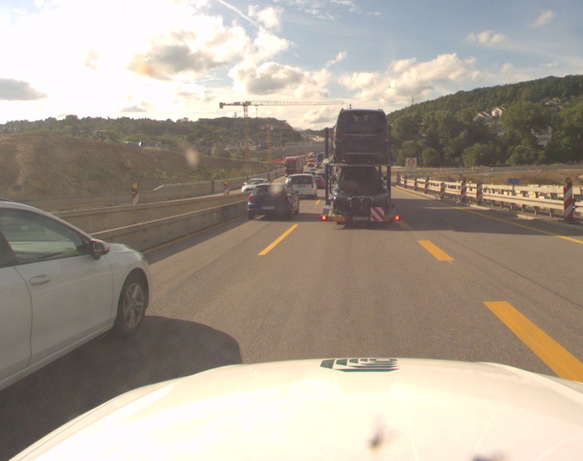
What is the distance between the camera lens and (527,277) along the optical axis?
693 cm

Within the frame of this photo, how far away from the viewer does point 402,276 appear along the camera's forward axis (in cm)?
738

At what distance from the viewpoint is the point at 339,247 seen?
35.3 feet

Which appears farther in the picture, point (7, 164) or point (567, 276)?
point (7, 164)

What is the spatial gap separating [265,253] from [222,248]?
1.35 metres

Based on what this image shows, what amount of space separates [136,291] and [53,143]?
39514 mm

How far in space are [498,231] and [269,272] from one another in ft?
26.1

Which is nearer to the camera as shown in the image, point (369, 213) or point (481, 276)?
point (481, 276)

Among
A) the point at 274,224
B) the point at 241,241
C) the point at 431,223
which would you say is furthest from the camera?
the point at 274,224

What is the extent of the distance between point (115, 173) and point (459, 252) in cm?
3817

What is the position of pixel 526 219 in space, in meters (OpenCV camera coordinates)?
(8.61, -0.36, 16.23)

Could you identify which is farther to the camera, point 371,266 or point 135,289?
point 371,266

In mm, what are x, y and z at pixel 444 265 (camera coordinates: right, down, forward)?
(2777, 618, 8248)

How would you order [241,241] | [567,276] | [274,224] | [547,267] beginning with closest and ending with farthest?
1. [567,276]
2. [547,267]
3. [241,241]
4. [274,224]

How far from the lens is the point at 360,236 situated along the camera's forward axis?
12.9 meters

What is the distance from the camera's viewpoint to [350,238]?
12.1 m

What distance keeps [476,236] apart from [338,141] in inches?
212

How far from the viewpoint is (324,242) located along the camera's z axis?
11560 millimetres

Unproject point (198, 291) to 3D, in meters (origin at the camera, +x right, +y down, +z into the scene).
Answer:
(-1.26, 0.83, 7.01)

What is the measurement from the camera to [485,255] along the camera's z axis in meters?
8.87

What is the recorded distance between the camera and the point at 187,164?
6856 cm

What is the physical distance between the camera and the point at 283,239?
1252 cm

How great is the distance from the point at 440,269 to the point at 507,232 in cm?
618
